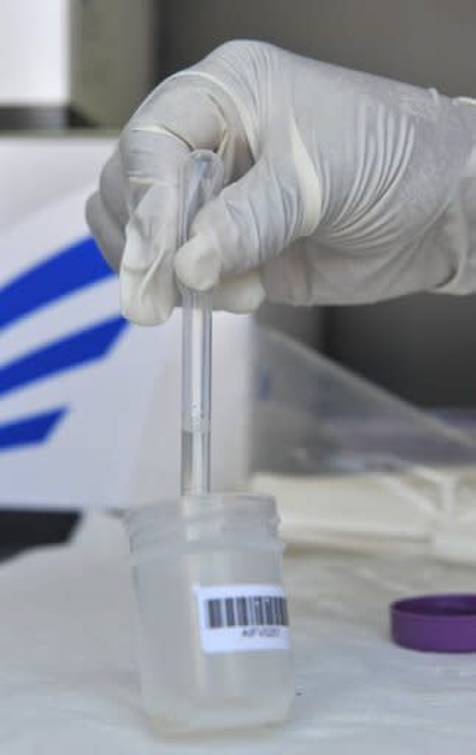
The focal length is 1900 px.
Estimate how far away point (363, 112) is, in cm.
68.2
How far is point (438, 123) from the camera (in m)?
0.718
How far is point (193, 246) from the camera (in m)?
0.589
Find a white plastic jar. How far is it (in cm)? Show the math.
Pixel: (211, 612)
Endpoints: (202, 497), (223, 727)
Apparent size = √((223 − 202)² + (727 − 497)²) = 231 px
True size ≈ 6.7 cm
Depth = focal length × true size ÷ apparent size = 1900 × 6.7 ÷ 231 = 55.1 cm
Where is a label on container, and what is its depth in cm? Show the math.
Pixel: (242, 618)
Endpoints: (199, 614), (288, 621)
Apparent size = √((288 − 199)² + (621 − 614)²) = 89 px
True size ≈ 2.6 cm
Depth = focal length × true size ÷ apparent size = 1900 × 2.6 ÷ 89 = 55.5 cm
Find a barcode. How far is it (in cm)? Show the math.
Pixel: (246, 612)
Endpoints: (205, 612), (286, 611)
Apparent size = √((286 − 205)² + (612 − 611)²) = 81 px
True size ≈ 2.4 cm
Depth = focal length × true size ÷ apparent size = 1900 × 2.4 ÷ 81 = 56.3 cm
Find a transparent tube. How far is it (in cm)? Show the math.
Pixel: (196, 332)
Endpoints: (193, 494), (199, 149)
Apparent size = √((199 − 193)² + (494 − 149)²) = 345 px
True size ≈ 10.6 cm
Depth = focal length × true size ÷ apparent size = 1900 × 10.6 ÷ 345 = 58.4 cm
